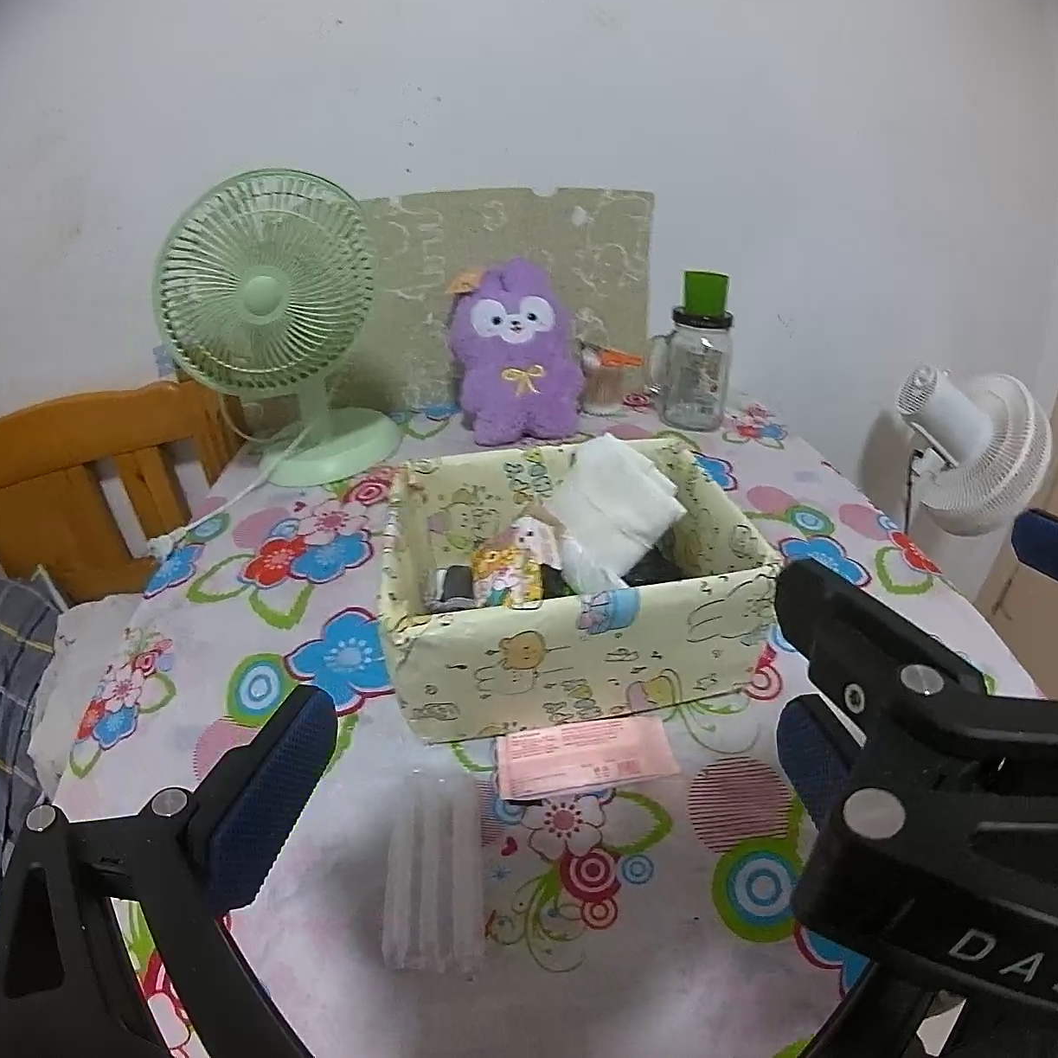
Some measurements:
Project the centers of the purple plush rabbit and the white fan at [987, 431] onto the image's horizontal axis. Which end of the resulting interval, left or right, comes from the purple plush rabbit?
left

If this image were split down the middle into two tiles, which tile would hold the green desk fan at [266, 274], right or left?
left

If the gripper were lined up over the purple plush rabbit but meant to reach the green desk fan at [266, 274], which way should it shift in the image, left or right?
left

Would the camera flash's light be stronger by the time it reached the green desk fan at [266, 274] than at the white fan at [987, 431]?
yes

